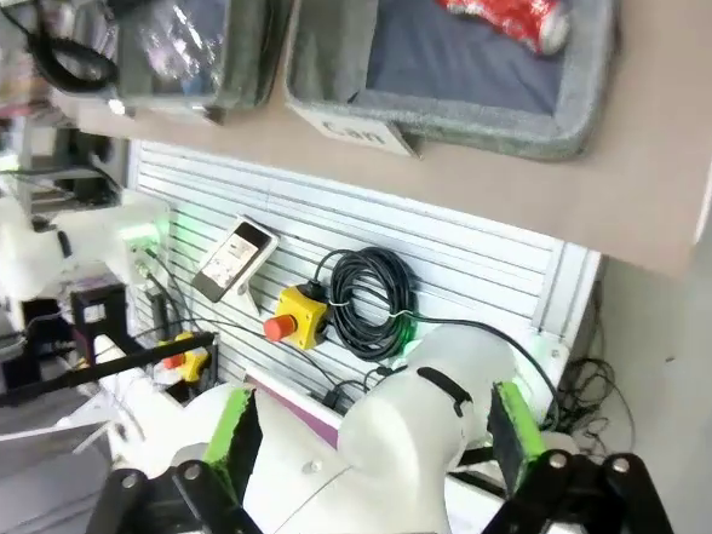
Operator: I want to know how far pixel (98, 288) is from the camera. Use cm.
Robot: 218.6 cm
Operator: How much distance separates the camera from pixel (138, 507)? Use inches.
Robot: 3.5 in
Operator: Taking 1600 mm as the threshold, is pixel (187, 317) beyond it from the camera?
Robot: no
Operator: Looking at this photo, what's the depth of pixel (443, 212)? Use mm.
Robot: 568 mm
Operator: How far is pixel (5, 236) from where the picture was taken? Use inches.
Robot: 25.7 in
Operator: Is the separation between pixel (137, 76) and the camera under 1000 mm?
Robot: yes
